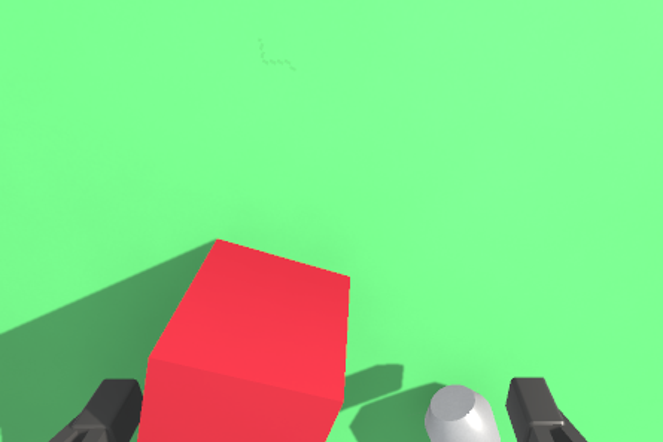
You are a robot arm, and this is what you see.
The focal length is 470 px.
to reach the surface at (x=72, y=387) do the jaws go right? Answer yes or no.

no

Could you estimate how far the block is from the fingertips of the gripper?

3.4 cm

Give the horizontal offset in the image from the fingertips to the plug.

right 3.9 cm

Would you need to slide right to line up with the surface at (x=215, y=159)? Answer yes or no.

no

To point my fingers straight at the plug, up or down in my image?

down

